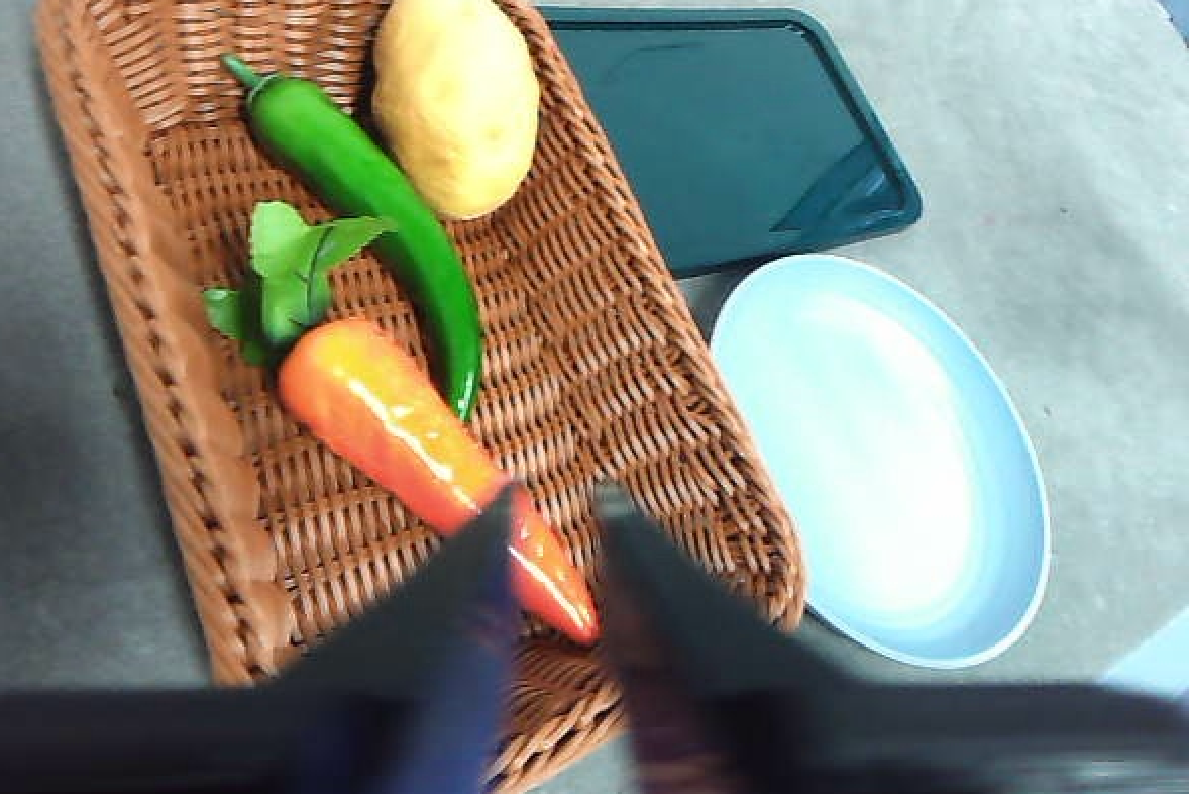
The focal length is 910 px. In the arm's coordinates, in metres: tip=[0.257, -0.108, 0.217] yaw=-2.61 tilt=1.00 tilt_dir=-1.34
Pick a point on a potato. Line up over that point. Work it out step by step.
Potato: at (457, 89)
Where the gripper would land: (287, 758)
Offset right in the picture ≈ 0.013 m
Offset up in the picture ≈ 0.213 m
Picture right, in the arm's axes = (cos(yaw), sin(yaw)) = (cos(-2.61), sin(-2.61)) = (-0.862, -0.507)
Picture up, in the arm's axes = (-sin(yaw), cos(yaw)) = (0.507, -0.862)
Move = offset right × picture right + offset up × picture up = 0.013 × (-0.862, -0.507) + 0.213 × (0.507, -0.862) = (0.097, -0.190) m
Goal = tip + move = (0.257, -0.108) + (0.097, -0.190) = (0.354, -0.298) m
Length of the move = √(0.097² + (-0.190)²) = 0.213 m
Lined up before the move (within 0.02 m)? 0.213 ≥ 0.02, so no
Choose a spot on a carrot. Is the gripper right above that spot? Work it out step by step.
Carrot: at (404, 425)
Where the gripper would land: (287, 758)
Offset right in the picture ≈ 0.013 m
Offset up in the picture ≈ 0.091 m
Picture right, in the arm's axes = (cos(yaw), sin(yaw)) = (cos(-2.61), sin(-2.61)) = (-0.862, -0.507)
Picture up, in the arm's axes = (-sin(yaw), cos(yaw)) = (0.507, -0.862)
Move = offset right × picture right + offset up × picture up = 0.013 × (-0.862, -0.507) + 0.091 × (0.507, -0.862) = (0.035, -0.085) m
Goal = tip + move = (0.257, -0.108) + (0.035, -0.085) = (0.292, -0.193) m
Length of the move = √(0.035² + (-0.085)²) = 0.092 m
Lined up (within 0.02 m)? 0.092 ≥ 0.02, so no
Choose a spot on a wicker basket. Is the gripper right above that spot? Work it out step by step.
Wicker basket: at (122, 203)
Where the gripper would land: (287, 758)
Offset right in the picture ≈ -0.082 m
Offset up in the picture ≈ 0.135 m
Picture right, in the arm's axes = (cos(yaw), sin(yaw)) = (cos(-2.61), sin(-2.61)) = (-0.862, -0.507)
Picture up, in the arm's axes = (-sin(yaw), cos(yaw)) = (0.507, -0.862)
Move = offset right × picture right + offset up × picture up = -0.082 × (-0.862, -0.507) + 0.135 × (0.507, -0.862) = (0.139, -0.075) m
Goal = tip + move = (0.257, -0.108) + (0.139, -0.075) = (0.396, -0.183) m
Length of the move = √(0.139² + (-0.075)²) = 0.158 m
Lined up (within 0.02 m)? 0.158 ≥ 0.02, so no
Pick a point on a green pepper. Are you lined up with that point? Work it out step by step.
Green pepper: at (426, 265)
Where the gripper would land: (287, 758)
Offset right in the picture ≈ 0.016 m
Offset up in the picture ≈ 0.160 m
Picture right, in the arm's axes = (cos(yaw), sin(yaw)) = (cos(-2.61), sin(-2.61)) = (-0.862, -0.507)
Picture up, in the arm's axes = (-sin(yaw), cos(yaw)) = (0.507, -0.862)
Move = offset right × picture right + offset up × picture up = 0.016 × (-0.862, -0.507) + 0.160 × (0.507, -0.862) = (0.067, -0.146) m
Goal = tip + move = (0.257, -0.108) + (0.067, -0.146) = (0.324, -0.254) m
Length of the move = √(0.067² + (-0.146)²) = 0.161 m
Lined up (within 0.02 m)? 0.161 ≥ 0.02, so no
